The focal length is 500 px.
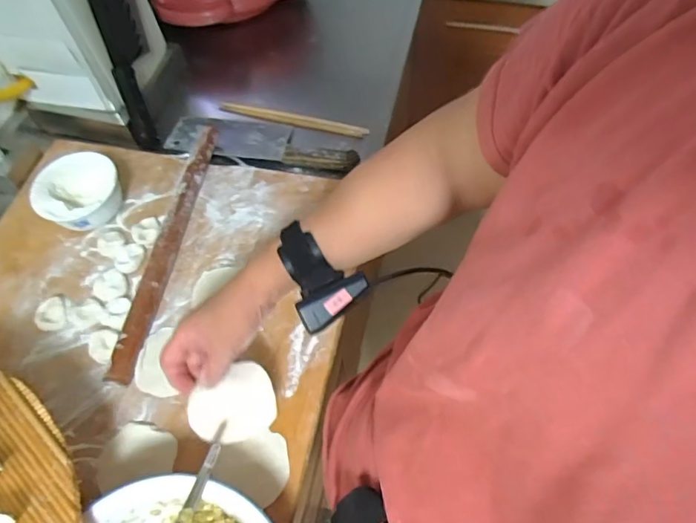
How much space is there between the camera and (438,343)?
29.8 centimetres

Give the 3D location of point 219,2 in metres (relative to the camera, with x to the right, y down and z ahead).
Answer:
(-0.211, -0.423, 0.819)

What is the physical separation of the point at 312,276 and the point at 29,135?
606 mm

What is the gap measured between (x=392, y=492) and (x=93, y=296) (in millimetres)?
455

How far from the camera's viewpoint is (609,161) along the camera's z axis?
0.657ft

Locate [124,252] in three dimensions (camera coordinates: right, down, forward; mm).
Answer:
(-282, -11, 632)

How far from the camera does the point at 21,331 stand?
1.954ft

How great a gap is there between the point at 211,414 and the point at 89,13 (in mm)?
518

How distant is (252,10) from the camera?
0.87 metres

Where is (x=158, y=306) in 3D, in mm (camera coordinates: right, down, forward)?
(-224, 53, 592)

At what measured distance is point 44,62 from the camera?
0.69 meters

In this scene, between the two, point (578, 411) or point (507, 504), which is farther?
point (507, 504)

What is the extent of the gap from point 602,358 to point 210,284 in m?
0.49

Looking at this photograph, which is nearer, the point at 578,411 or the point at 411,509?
the point at 578,411

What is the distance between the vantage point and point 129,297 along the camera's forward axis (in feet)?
2.00

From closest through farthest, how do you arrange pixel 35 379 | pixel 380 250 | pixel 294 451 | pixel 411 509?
1. pixel 411 509
2. pixel 380 250
3. pixel 294 451
4. pixel 35 379

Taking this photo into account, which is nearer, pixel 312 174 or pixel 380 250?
pixel 380 250

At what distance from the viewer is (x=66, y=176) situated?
0.65 metres

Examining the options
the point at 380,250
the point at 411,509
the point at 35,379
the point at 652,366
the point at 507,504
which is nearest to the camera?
the point at 652,366

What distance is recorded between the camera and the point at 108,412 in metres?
0.54

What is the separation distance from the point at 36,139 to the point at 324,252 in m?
0.60

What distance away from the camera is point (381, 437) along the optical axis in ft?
1.18

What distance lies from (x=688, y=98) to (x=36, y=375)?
0.64m
